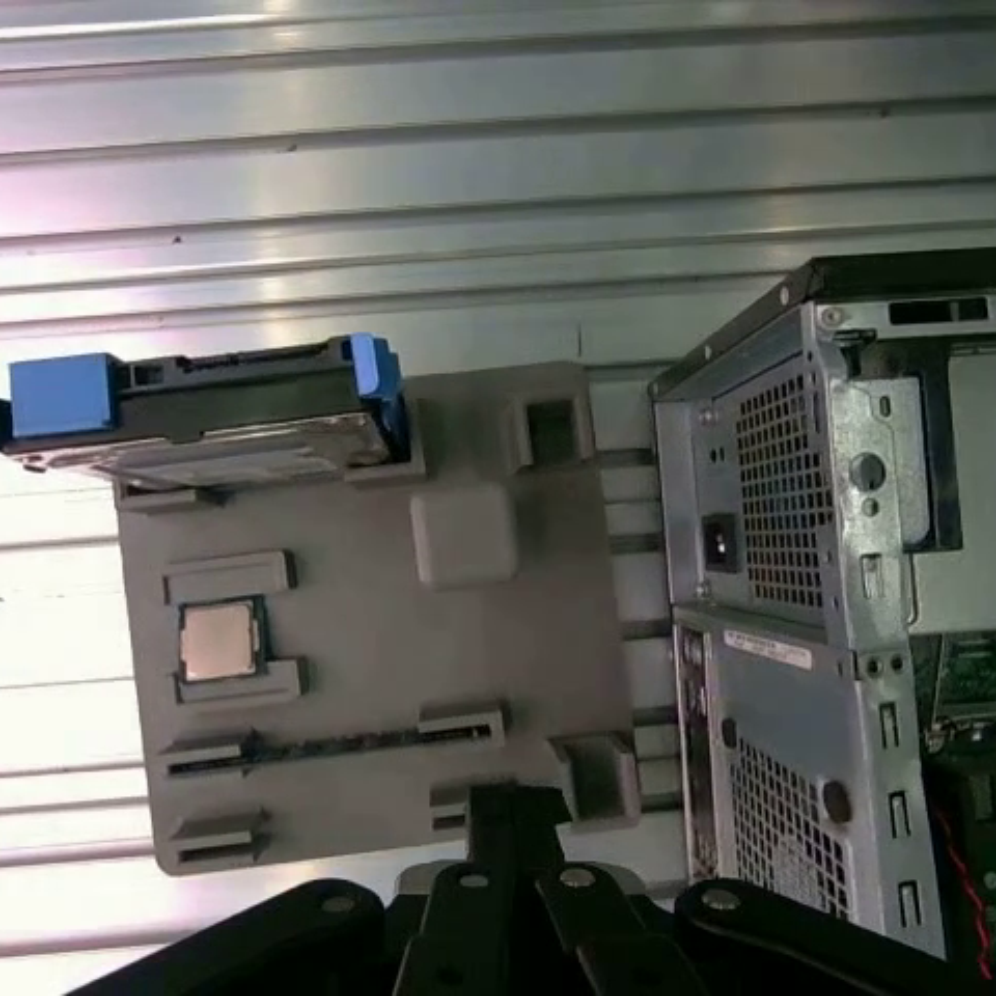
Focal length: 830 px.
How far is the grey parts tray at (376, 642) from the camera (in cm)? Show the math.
Physical size ≈ 21.5 cm
Edges: (133, 646), (611, 588)
Apparent size = √((611 − 133)² + (646 − 588)²) = 482 px
Depth = focal length × physical size ÷ apparent size = 830 × 21.5 ÷ 482 = 37.0 cm
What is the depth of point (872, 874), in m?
0.206
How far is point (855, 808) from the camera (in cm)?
21.1
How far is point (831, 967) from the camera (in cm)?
9.4
